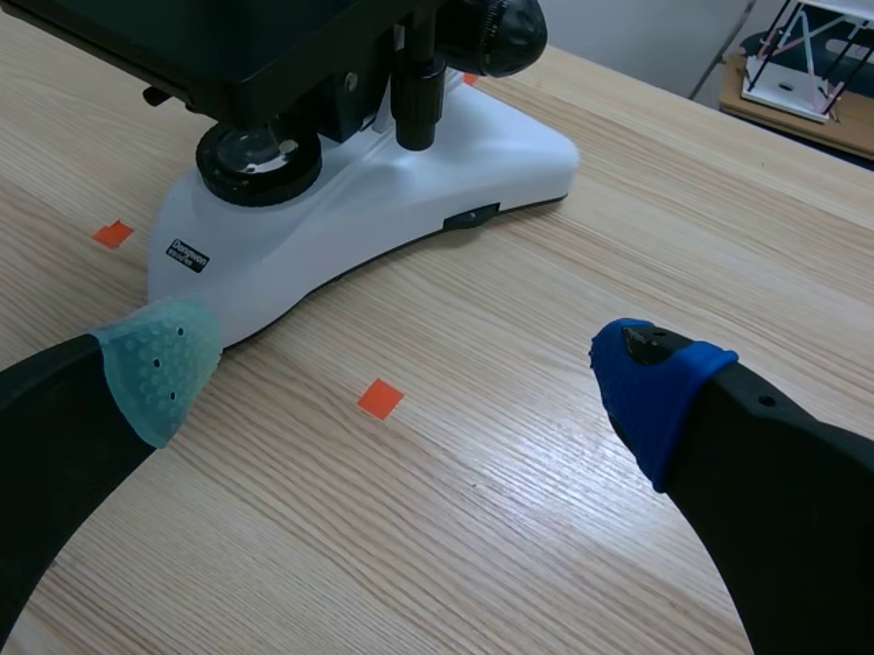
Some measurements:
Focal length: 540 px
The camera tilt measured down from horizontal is 59°.
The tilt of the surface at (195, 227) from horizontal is 23°.
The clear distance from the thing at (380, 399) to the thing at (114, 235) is 196 mm.
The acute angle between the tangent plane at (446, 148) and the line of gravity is 72°.
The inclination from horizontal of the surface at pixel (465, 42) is 86°.
